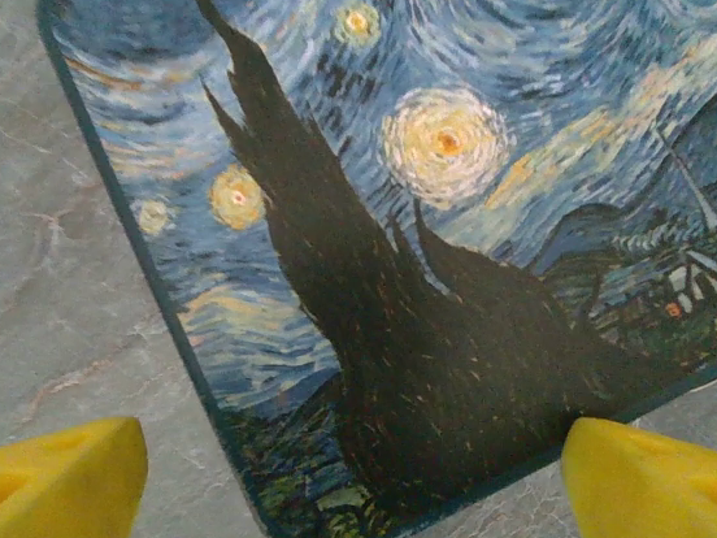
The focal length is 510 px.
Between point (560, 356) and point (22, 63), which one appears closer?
point (560, 356)

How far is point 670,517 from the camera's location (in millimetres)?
66

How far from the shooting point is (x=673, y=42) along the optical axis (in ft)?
0.319

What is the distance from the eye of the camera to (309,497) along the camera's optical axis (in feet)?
0.298

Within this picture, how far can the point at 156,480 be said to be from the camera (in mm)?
162

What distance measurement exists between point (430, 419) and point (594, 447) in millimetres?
27

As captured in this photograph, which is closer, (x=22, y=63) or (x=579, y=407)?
(x=579, y=407)

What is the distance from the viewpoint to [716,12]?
9.8 cm

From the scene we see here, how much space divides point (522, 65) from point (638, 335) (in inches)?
2.18

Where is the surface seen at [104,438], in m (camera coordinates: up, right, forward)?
(-0.027, -0.040, 0.081)

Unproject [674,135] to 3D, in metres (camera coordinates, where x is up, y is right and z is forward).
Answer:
(0.026, 0.061, 0.096)

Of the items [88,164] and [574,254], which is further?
[88,164]

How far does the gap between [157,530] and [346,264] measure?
124 millimetres

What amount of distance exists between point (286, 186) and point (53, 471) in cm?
5.7

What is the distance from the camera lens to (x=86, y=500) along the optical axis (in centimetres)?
7.6

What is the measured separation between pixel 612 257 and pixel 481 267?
2.5 centimetres

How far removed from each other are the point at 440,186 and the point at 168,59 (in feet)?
0.188

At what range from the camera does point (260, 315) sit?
0.303 ft

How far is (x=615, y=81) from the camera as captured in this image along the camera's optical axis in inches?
3.80

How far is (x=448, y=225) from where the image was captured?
94 millimetres

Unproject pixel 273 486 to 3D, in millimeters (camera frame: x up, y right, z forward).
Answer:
(-39, -15, 91)
